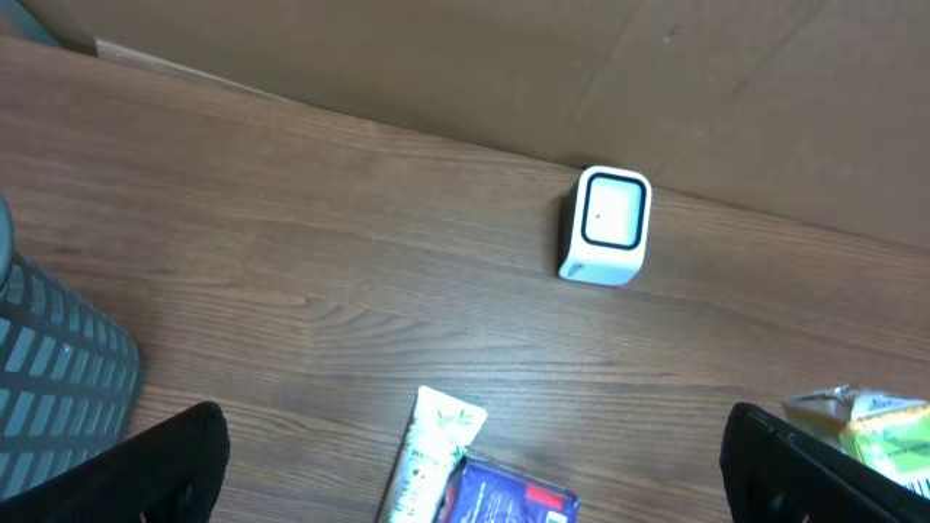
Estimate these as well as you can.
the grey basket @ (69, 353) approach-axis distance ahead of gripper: 20 centimeters
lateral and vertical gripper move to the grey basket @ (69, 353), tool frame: 28 centimeters to the left; 13 centimeters down
